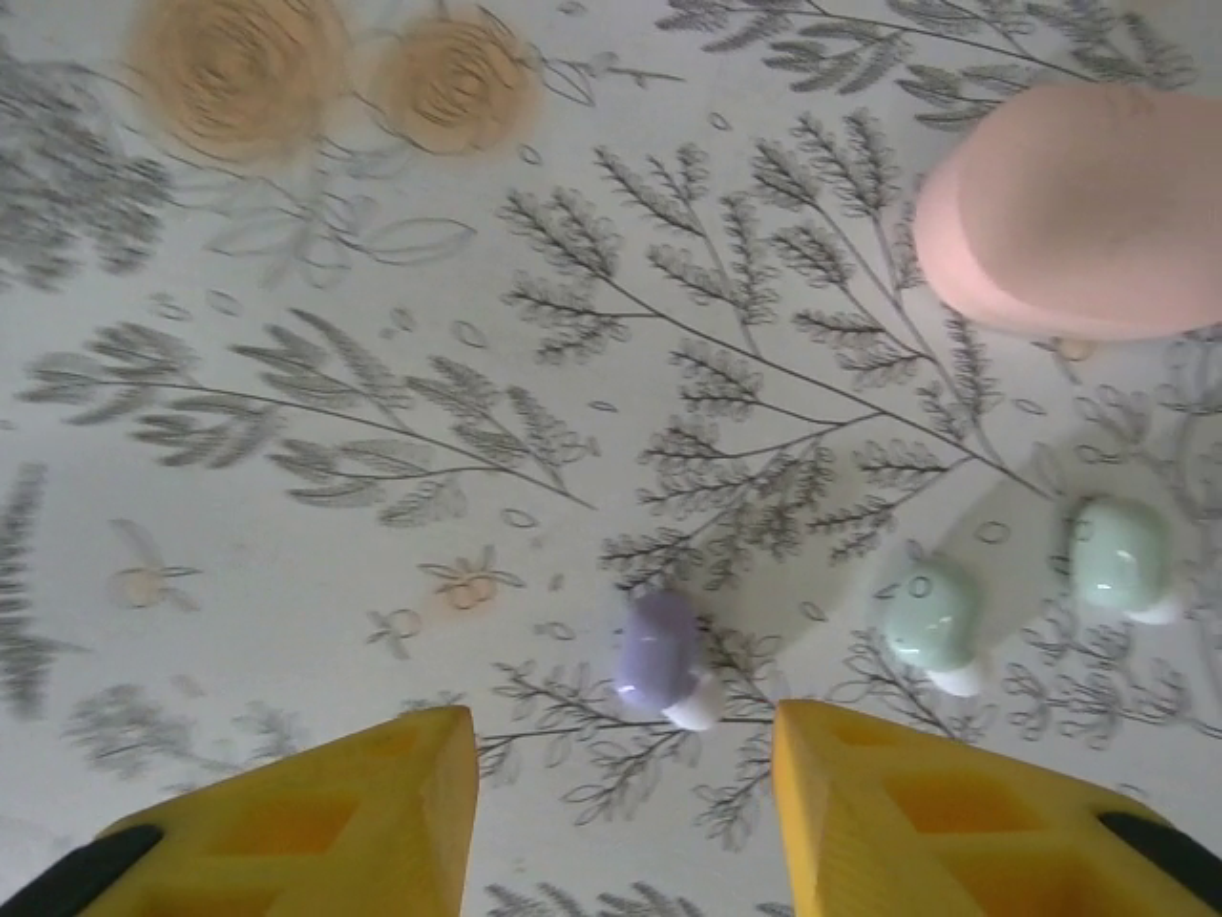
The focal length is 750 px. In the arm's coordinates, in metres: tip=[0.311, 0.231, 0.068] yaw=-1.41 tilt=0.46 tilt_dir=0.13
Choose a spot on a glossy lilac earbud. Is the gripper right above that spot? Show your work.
Glossy lilac earbud: pixel (663, 677)
Where the gripper would land: (619, 654)
Gap right in the picture: about 0.008 m
Gap up in the picture: about -0.003 m
Picture right, in the arm's axes = (cos(yaw), sin(yaw)) = (cos(-1.41), sin(-1.41)) = (0.160, -0.987)
Picture up, in the arm's axes = (-sin(yaw), cos(yaw)) = (0.987, 0.160)
Move = gap right * picture right + gap up * picture up = 0.008 * (0.160, -0.987) + (-0.003) * (0.987, 0.160) = (-0.002, -0.008) m
Target = tip + move = (0.311, 0.231) + (-0.002, -0.008) = (0.309, 0.223) m
Length of the move = sqrt((-0.002)^2 + (-0.008)^2) = 0.008 m
Lined up (within 0.02 m)? 0.008 < 0.02, so yes
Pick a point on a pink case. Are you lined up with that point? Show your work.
Pink case: pixel (1072, 220)
Where the gripper would land: (619, 654)
Gap right in the picture: about 0.076 m
Gap up in the picture: about 0.074 m
Picture right, in the arm's axes = (cos(yaw), sin(yaw)) = (cos(-1.41), sin(-1.41)) = (0.160, -0.987)
Picture up, in the arm's axes = (-sin(yaw), cos(yaw)) = (0.987, 0.160)
Move = gap right * picture right + gap up * picture up = 0.076 * (0.160, -0.987) + 0.074 * (0.987, 0.160) = (0.085, -0.063) m
Target = tip + move = (0.311, 0.231) + (0.085, -0.063) = (0.396, 0.168) m
Length of the move = sqrt(0.085^2 + (-0.063)^2) = 0.106 m
Lined up (within 0.02 m)? 0.106 >= 0.02, so no
